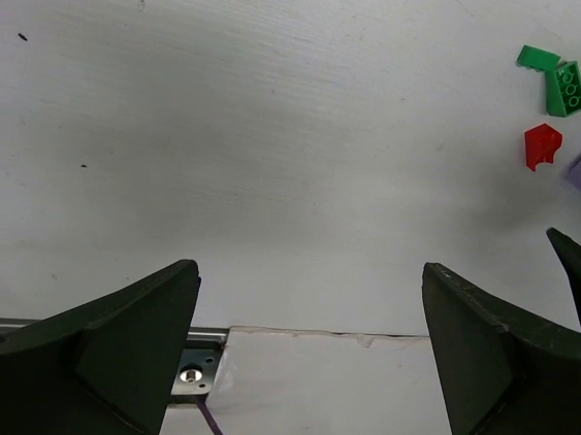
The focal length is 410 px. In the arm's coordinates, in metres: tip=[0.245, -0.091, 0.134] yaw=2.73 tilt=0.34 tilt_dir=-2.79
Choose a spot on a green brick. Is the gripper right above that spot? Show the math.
Green brick: pixel (565, 92)
Where the gripper would land: (264, 131)
Offset right in the image ≈ 0.194 m
Offset up in the image ≈ 0.015 m
Image right, in the arm's axes = (cos(yaw), sin(yaw)) = (cos(2.73), sin(2.73)) = (-0.916, 0.400)
Image up, in the arm's axes = (-sin(yaw), cos(yaw)) = (-0.400, -0.916)
Move = offset right · image right + offset up · image up = 0.194 · (-0.916, 0.400) + 0.015 · (-0.400, -0.916) = (-0.184, 0.064) m
Goal = tip + move = (0.245, -0.091) + (-0.184, 0.064) = (0.061, -0.027) m
Length of the move = √((-0.184)² + 0.064²) = 0.195 m
Lined up (within 0.02 m)? 0.195 ≥ 0.02, so no
